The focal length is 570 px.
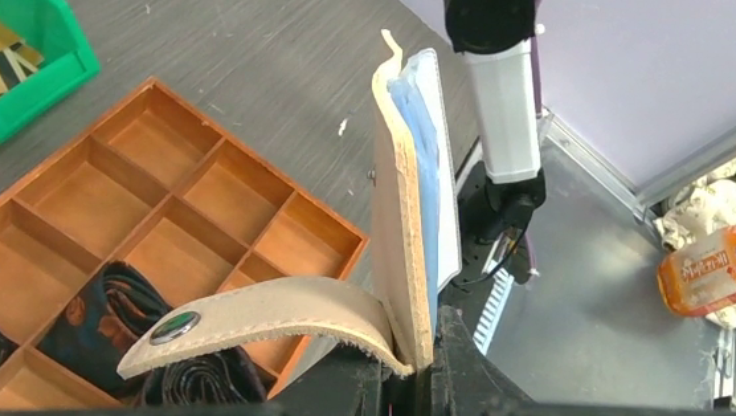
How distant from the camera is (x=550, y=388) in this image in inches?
25.79

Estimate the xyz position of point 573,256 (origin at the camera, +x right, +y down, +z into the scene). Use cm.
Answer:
(29.2, 6.8, 78.7)

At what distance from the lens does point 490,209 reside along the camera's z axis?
650mm

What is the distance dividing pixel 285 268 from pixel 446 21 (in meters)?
0.291

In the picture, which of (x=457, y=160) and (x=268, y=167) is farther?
(x=457, y=160)

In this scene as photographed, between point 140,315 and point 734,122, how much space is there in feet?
2.659

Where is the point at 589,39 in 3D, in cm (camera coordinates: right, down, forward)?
(31.9, -24.1, 81.0)

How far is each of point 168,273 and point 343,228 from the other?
0.168 m

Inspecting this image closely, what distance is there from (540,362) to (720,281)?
0.306 meters

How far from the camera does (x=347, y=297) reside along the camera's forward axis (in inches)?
4.44

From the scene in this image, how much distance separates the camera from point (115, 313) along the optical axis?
42.3 centimetres

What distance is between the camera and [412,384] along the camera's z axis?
0.344 ft

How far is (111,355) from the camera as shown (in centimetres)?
41.9

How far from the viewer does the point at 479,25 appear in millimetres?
401

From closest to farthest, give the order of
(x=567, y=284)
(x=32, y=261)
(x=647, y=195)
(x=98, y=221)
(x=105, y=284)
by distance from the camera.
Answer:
1. (x=105, y=284)
2. (x=32, y=261)
3. (x=98, y=221)
4. (x=567, y=284)
5. (x=647, y=195)

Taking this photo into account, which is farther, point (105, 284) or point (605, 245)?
point (605, 245)

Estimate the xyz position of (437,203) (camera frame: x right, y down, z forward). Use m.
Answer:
(0.013, -0.001, 0.109)

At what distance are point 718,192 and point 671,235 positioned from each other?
0.098 m

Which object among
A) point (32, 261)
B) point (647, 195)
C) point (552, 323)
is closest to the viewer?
point (32, 261)

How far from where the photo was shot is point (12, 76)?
1.771 feet

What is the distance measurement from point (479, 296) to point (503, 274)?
5.6 cm

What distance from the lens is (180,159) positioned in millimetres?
582

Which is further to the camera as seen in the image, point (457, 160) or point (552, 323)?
point (457, 160)
